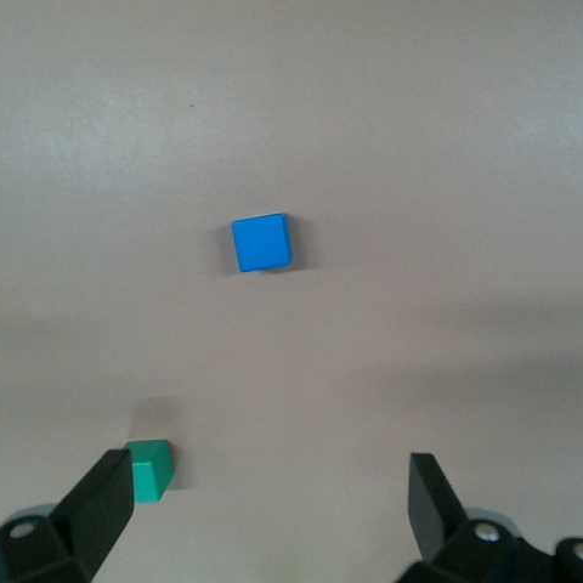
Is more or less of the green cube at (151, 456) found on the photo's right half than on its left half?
Less

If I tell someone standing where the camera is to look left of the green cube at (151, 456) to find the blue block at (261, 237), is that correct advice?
No

